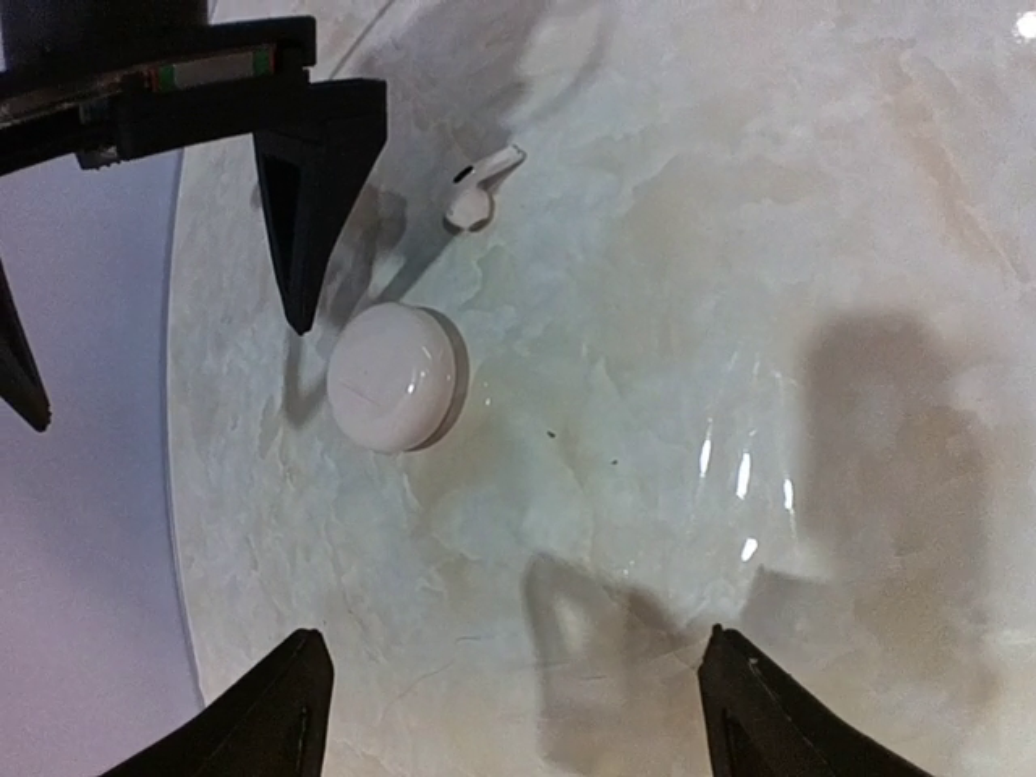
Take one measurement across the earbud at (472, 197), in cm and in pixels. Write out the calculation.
Real size ≈ 3.1 cm
Endpoints: (456, 228), (499, 150)
Apparent size = sqrt((499 - 456)^2 + (228 - 150)^2) = 89 px
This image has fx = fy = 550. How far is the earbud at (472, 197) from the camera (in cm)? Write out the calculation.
Depth = focal length * real size / apparent size = 550 * 3.1 / 89 = 19.2 cm
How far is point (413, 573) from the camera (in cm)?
18.1
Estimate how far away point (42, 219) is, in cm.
26.2
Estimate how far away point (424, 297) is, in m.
0.191
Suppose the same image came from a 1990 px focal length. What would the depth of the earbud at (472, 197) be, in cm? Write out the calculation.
Depth = focal length * real size / apparent size = 1990 * 3.1 / 89 = 69.3 cm
